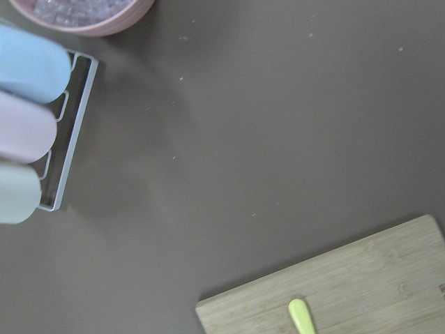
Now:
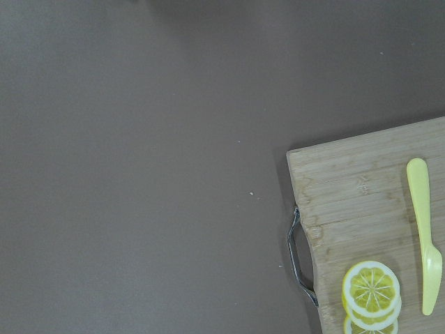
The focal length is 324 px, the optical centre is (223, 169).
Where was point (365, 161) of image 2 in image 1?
[256, 305]
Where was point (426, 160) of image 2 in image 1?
[305, 298]
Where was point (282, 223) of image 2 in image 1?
out of view
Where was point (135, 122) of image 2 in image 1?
[84, 296]
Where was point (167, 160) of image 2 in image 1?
[112, 321]
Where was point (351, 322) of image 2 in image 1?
out of view
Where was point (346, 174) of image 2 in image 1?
[243, 318]
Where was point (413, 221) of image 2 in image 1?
out of view
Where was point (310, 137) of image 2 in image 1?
[214, 288]
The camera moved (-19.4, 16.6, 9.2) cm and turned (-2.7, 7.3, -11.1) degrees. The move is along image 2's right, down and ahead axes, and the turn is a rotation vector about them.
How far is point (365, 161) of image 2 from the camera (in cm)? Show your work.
Match in image 1: (256, 305)
Lens distortion: small
Without the rotation = (256, 305) rotated by (2.7, -7.3, 11.1) degrees = (190, 287)
Parallax in x = 190 - 365 = -175 px
Pixels from centre = 190 - 223 = -33 px
Depth = (focal length × move right - pixels from centre × move ahead) / parallax = (324 × (-19.4) - (-33) × 9.2) / (-175) = (-6285.6 - (-303.6)) / (-175) = -5982 / (-175) = 34.2 cm
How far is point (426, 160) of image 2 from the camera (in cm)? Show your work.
Match in image 1: (305, 298)
Lens distortion: small
Without the rotation = (305, 298) rotated by (2.7, -7.3, 11.1) degrees = (238, 287)
Parallax in x = 238 - 426 = -188 px
Pixels from centre = 238 - 223 = 15 px
Depth = (focal length × move right - pixels from centre × move ahead) / parallax = (324 × (-19.4) - 15 × 9.2) / (-188) = (-6285.6 - 138) / (-188) = -6423.6 / (-188) = 34.2 cm
